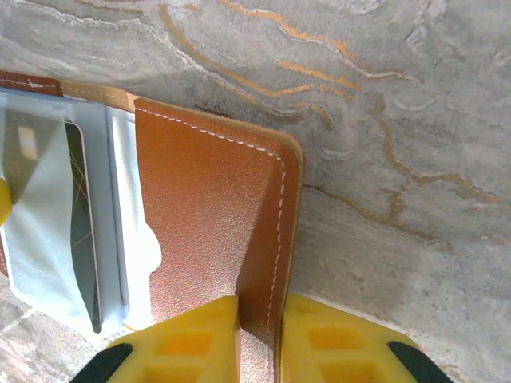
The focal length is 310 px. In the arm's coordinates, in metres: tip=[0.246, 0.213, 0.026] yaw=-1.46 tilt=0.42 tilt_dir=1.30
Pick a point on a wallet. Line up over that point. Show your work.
Wallet: at (155, 209)
Spot straight below the gripper: (260, 309)
Gap right in the picture ≈ -0.037 m
Gap up in the picture ≈ 0.026 m
Picture right, in the arm's axes = (cos(yaw), sin(yaw)) = (cos(-1.46), sin(-1.46)) = (0.111, -0.994)
Picture up, in the arm's axes = (-sin(yaw), cos(yaw)) = (0.994, 0.111)
Move = gap right · picture right + gap up · picture up = -0.037 · (0.111, -0.994) + 0.026 · (0.994, 0.111) = (0.022, 0.040) m
Goal = tip + move = (0.246, 0.213) + (0.022, 0.040) = (0.268, 0.253) m
Distance to move = √(0.022² + 0.040²) = 0.046 m
Lined up already (within 0.02 m)? 0.046 ≥ 0.02, so no
